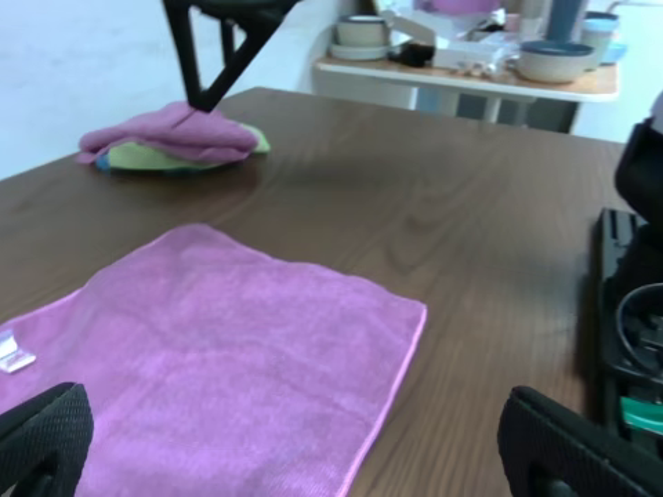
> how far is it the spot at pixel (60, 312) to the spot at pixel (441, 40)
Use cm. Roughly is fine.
130 cm.
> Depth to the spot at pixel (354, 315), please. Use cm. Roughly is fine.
39 cm.
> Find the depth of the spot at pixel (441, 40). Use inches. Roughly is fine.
53 in.
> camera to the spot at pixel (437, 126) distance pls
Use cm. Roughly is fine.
88 cm.
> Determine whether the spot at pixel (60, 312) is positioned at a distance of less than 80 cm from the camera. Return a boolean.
True
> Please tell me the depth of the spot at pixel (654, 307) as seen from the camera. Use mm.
370 mm.
